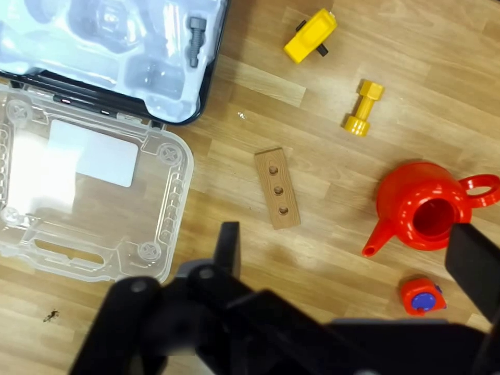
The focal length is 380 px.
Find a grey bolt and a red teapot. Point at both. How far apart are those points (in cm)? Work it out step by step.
Grey bolt: pixel (195, 41), depth: about 44.1 cm
Red teapot: pixel (417, 192), depth: about 45.9 cm
Gap across the image: about 31.7 cm
Depth gap = 45.9 - 44.1 = 1.8 cm
Total distance = sqrt(gap across the image^2 + depth gap^2) = sqrt(31.7^2 + 1.8^2) = 31.8 cm
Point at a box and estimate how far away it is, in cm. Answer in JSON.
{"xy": [97, 100], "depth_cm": 46.9}
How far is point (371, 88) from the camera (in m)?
0.472
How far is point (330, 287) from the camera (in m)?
0.590
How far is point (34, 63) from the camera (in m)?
0.462
